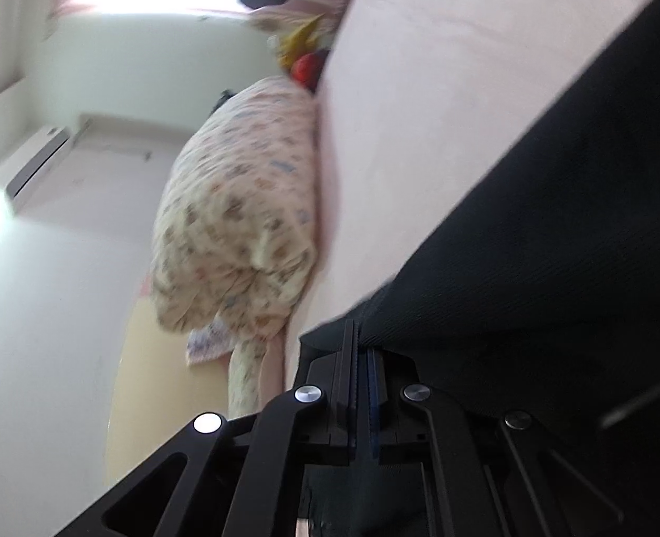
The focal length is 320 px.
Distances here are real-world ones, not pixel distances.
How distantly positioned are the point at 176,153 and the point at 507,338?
8.454ft

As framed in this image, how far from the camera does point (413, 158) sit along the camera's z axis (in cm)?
27.3

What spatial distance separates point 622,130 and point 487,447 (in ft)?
0.380

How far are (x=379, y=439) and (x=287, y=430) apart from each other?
0.073ft

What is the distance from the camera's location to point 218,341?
1101 millimetres

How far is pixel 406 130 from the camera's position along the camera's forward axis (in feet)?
0.963

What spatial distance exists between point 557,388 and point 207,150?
712 mm

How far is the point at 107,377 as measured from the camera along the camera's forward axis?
1029 mm

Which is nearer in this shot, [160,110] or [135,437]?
[135,437]

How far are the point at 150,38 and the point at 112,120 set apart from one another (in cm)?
78.0

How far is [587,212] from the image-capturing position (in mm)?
89

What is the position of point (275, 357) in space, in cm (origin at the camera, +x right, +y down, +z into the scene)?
(-13.0, 21.0, 74.5)

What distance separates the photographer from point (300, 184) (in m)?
0.589

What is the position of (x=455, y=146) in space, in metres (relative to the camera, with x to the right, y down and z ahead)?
(0.090, -0.088, 0.211)

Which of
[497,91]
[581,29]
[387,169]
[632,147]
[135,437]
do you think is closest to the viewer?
[632,147]

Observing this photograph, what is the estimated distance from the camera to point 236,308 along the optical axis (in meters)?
0.758

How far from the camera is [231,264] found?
2.021 feet

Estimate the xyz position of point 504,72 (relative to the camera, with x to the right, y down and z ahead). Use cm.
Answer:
(10.9, -12.5, 15.7)

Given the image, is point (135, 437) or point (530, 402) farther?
point (135, 437)

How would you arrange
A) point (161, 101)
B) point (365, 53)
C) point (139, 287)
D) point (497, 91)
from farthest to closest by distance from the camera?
point (161, 101), point (139, 287), point (365, 53), point (497, 91)

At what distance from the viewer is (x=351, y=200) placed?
437 mm

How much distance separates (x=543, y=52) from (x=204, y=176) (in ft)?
1.911
